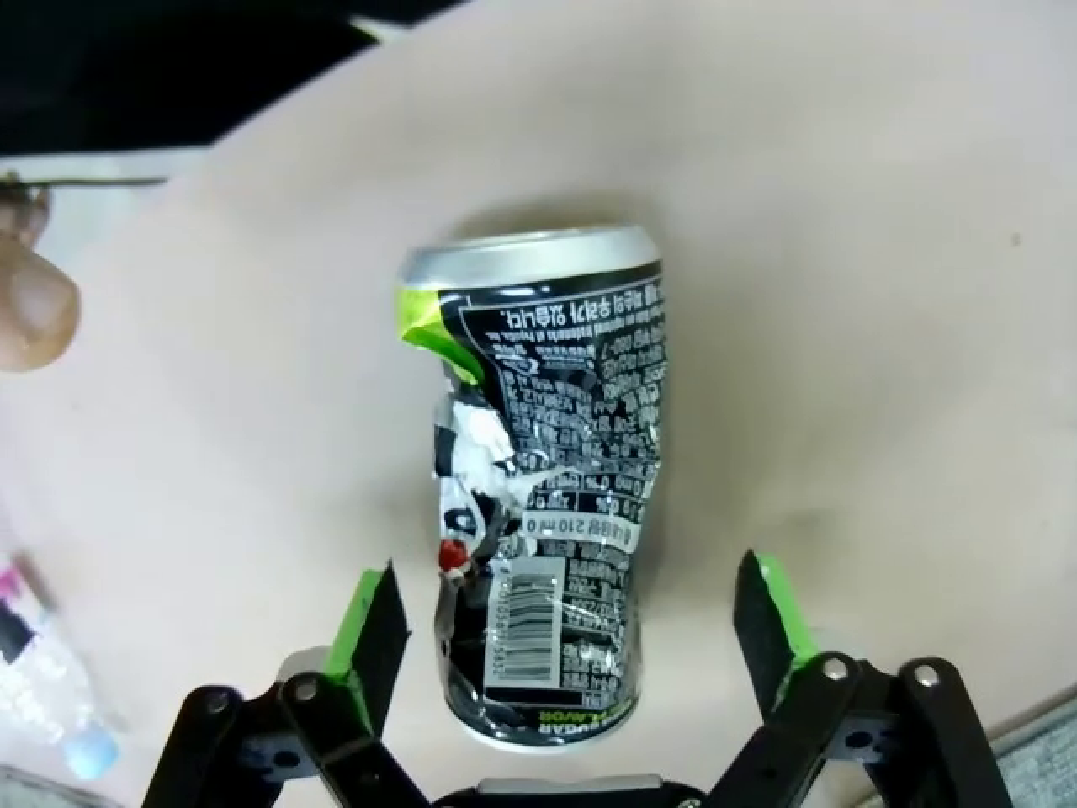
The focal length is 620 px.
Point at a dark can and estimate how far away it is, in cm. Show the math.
Position in the image: (539, 489)
Edges: (439, 498), (657, 478)
Size in pixels = sqrt((657 - 439)**2 + (498 - 478)**2) = 219 px
Physical size ~ 4.4 cm
Distance from the camera = focal length * physical size / size in pixels = 620 * 4.4 / 219 = 12.5 cm
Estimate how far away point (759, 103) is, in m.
0.12
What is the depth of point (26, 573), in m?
0.21
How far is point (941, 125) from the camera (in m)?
0.11
